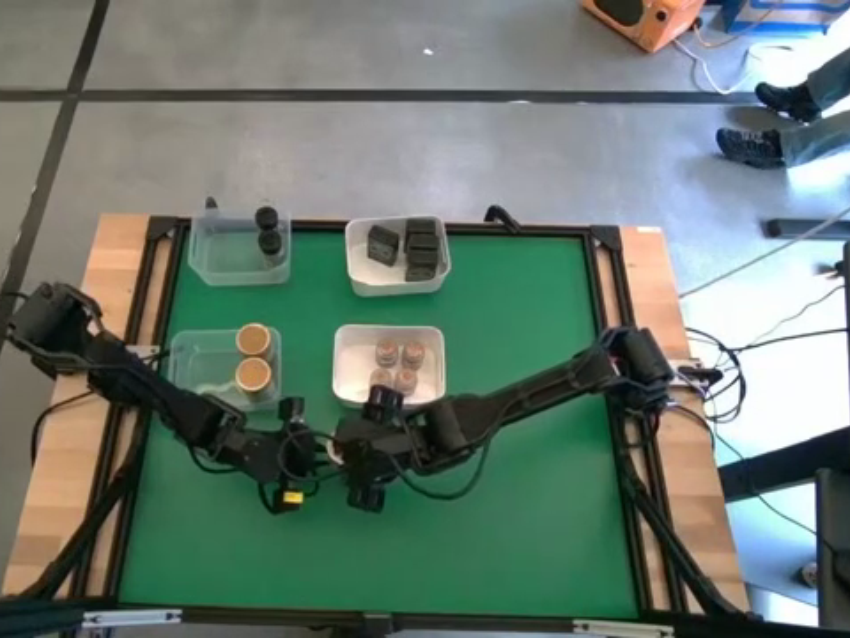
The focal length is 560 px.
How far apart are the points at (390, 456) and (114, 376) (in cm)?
35.6
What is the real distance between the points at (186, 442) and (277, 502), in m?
0.181
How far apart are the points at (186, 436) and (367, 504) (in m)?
0.269
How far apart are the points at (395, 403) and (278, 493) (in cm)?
23.7
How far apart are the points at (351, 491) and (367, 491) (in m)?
0.023
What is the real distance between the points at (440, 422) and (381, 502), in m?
0.190
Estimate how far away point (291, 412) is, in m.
0.919
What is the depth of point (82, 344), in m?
0.771
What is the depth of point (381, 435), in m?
0.708
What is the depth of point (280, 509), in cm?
87.2
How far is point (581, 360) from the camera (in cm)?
66.4
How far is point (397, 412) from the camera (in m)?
0.849
